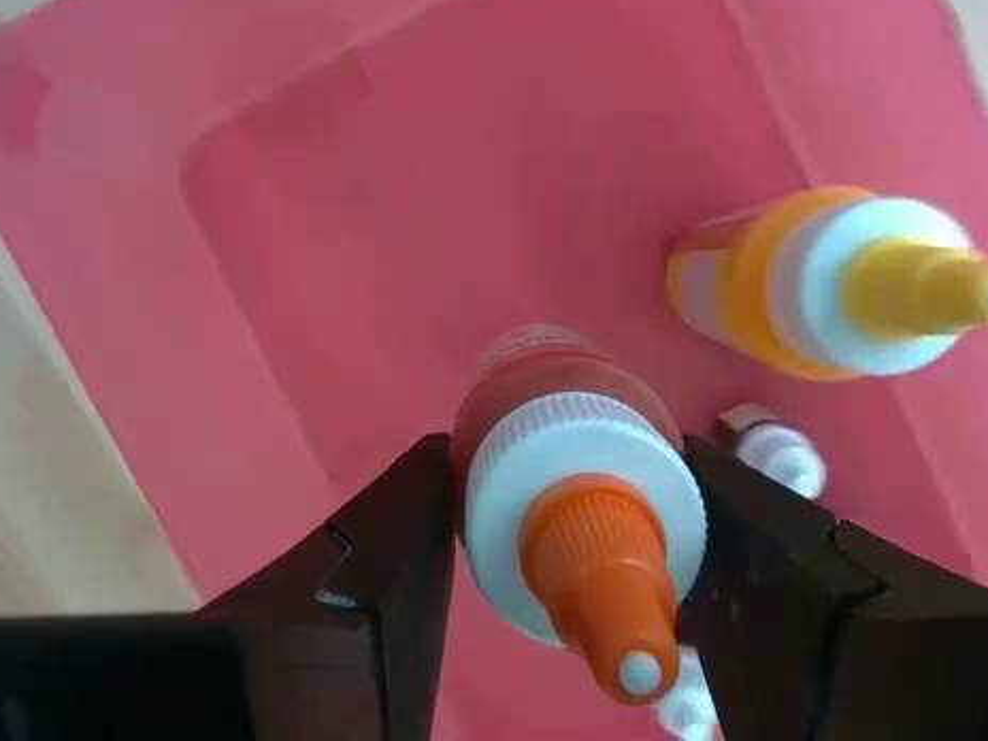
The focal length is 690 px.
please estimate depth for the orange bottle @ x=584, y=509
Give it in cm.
That's 8 cm.

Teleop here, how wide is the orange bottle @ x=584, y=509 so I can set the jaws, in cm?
4 cm, roughly.

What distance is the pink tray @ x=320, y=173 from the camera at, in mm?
202 mm or so.

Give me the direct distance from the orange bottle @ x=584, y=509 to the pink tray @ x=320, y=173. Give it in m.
~0.16 m

